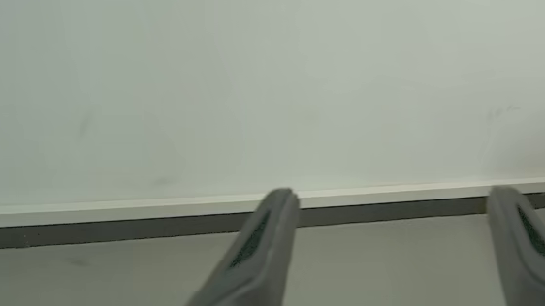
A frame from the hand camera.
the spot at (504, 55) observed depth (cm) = 62.0
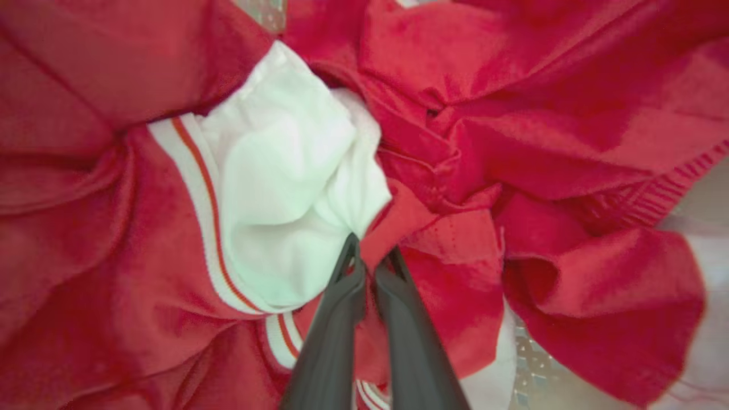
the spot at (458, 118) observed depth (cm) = 11.6
